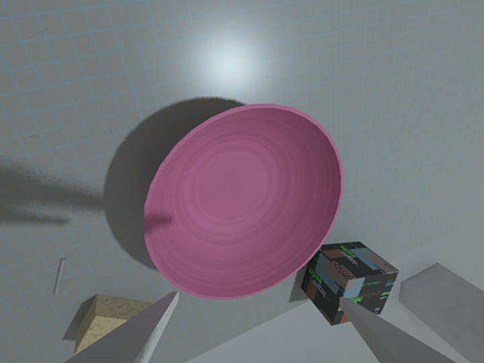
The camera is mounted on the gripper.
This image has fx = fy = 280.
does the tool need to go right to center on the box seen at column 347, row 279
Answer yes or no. Yes
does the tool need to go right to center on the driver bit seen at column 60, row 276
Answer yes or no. No
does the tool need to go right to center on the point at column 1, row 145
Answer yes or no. No
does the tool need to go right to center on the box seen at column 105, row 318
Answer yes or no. No
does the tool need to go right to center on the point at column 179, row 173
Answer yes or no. No
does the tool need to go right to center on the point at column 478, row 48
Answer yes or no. Yes
